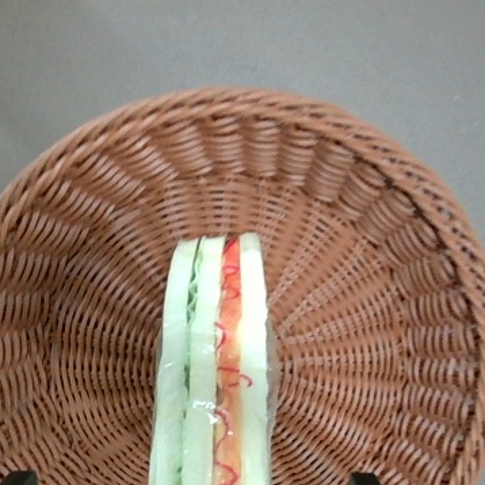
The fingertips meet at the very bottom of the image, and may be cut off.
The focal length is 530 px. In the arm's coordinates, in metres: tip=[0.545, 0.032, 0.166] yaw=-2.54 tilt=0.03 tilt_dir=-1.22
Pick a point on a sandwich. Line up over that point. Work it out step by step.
Sandwich: at (213, 400)
Where the gripper would land: (206, 417)
Error right in the image ≈ 0.003 m
Error up in the image ≈ 0.005 m
Image right, in the arm's axes = (cos(yaw), sin(yaw)) = (cos(-2.54), sin(-2.54)) = (-0.824, -0.566)
Image up, in the arm's axes = (-sin(yaw), cos(yaw)) = (0.566, -0.824)
Move = error right * image right + error up * image up = 0.003 * (-0.824, -0.566) + 0.005 * (0.566, -0.824) = (0.000, -0.006) m
Target = tip + move = (0.545, 0.032) + (0.000, -0.006) = (0.545, 0.026) m
Length of the move = sqrt(0.000^2 + (-0.006)^2) = 0.006 m
Lined up before the move (within 0.02 m)? 0.006 < 0.02, so yes
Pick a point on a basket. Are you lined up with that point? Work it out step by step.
Basket: at (31, 291)
Where the gripper would land: (206, 417)
Error right in the image ≈ -0.100 m
Error up in the image ≈ 0.047 m
Image right, in the arm's axes = (cos(yaw), sin(yaw)) = (cos(-2.54), sin(-2.54)) = (-0.824, -0.566)
Image up, in the arm's axes = (-sin(yaw), cos(yaw)) = (0.566, -0.824)
Move = error right * image right + error up * image up = -0.100 * (-0.824, -0.566) + 0.047 * (0.566, -0.824) = (0.109, 0.018) m
Target = tip + move = (0.545, 0.032) + (0.109, 0.018) = (0.654, 0.050) m
Length of the move = sqrt(0.109^2 + 0.018^2) = 0.110 m
Lined up (within 0.02 m)? 0.110 >= 0.02, so no
